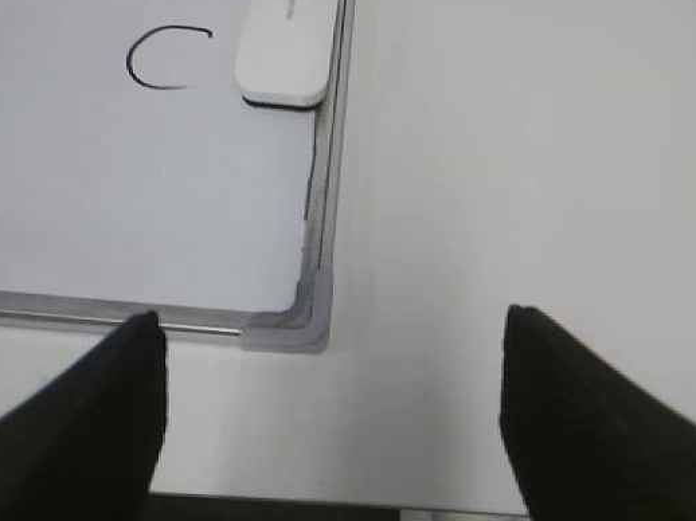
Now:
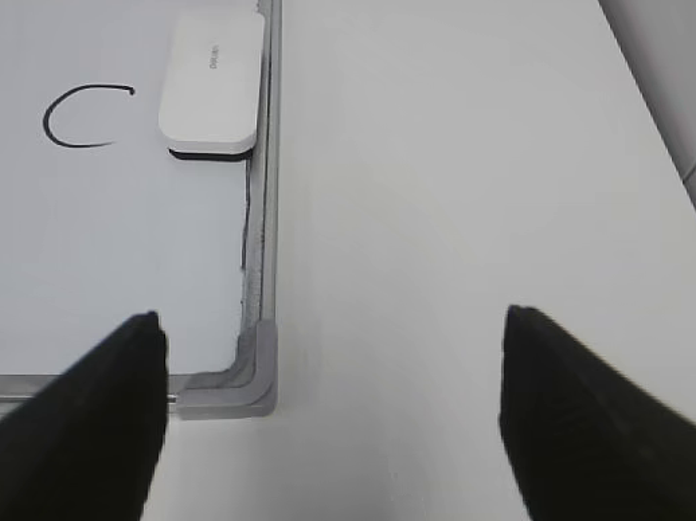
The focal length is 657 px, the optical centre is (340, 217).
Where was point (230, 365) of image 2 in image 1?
[289, 308]
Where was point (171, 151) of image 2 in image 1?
[244, 98]
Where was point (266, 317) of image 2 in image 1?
[324, 267]
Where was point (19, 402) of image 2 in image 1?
[103, 323]
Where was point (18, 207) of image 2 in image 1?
[104, 143]
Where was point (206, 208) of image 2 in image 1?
[274, 157]
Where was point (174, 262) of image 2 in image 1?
[242, 207]
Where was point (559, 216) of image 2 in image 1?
[617, 189]
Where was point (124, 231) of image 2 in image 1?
[198, 174]
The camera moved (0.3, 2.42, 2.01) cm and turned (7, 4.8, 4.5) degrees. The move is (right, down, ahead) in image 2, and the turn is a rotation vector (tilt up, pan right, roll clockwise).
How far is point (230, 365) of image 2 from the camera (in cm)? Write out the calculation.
In image 1: (289, 308)
Lens distortion: small
Corrected for the turn = (289, 308) rotated by (-7, -4.8, -4.5) degrees = (242, 399)
Parallax in y = 399 - 365 = 34 px
Pixels from centre = 399 - 217 = 182 px
Depth = (focal length * move down - pixels from centre * move ahead) / parallax = (657 * 2.42 - 182 * 2.01) / 34 = (1589.94 - 365.82) / 34 = 1224.12 / 34 = 36.0 cm
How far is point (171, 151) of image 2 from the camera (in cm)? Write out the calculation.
In image 1: (244, 98)
Lens distortion: small
Corrected for the turn = (244, 98) rotated by (-7, -4.8, -4.5) degrees = (183, 188)
Parallax in y = 188 - 151 = 37 px
Pixels from centre = 188 - 217 = -29 px
Depth = (focal length * move down - pixels from centre * move ahead) / parallax = (657 * 2.42 - (-29) * 2.01) / 37 = (1589.94 - (-58.29)) / 37 = 1648.23 / 37 = 44.5 cm
